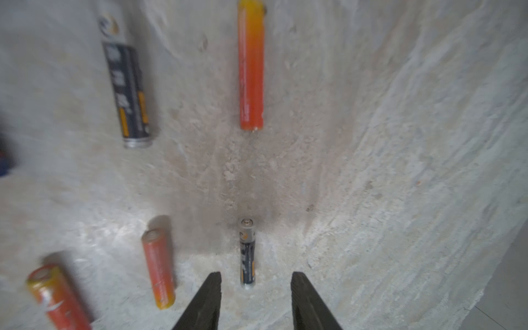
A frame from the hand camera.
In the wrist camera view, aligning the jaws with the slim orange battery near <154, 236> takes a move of 2.0 in to the left and 0.9 in up.
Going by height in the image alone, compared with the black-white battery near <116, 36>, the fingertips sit lower.
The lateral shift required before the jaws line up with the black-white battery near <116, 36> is 1.8 in to the left.
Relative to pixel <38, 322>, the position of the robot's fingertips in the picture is higher.
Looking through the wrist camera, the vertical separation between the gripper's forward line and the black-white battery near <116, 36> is 3.9 in up.
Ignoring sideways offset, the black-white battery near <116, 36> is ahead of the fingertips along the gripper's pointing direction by 0.4 in.
